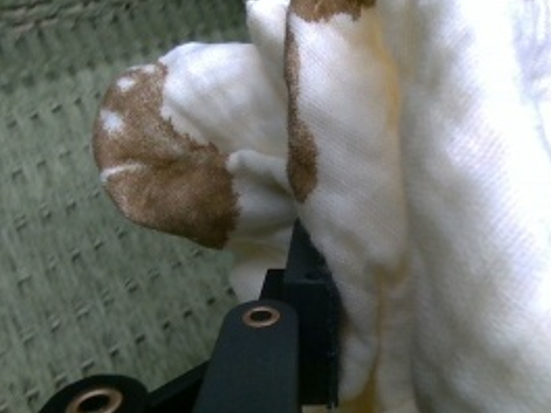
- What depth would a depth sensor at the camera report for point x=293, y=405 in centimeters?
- 5.6 cm
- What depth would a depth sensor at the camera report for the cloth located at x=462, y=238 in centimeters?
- 5.6 cm
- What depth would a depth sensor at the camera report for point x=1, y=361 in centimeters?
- 19.2 cm
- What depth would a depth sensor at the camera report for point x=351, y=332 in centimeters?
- 8.4 cm
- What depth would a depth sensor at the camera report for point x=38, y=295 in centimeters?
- 20.5 cm
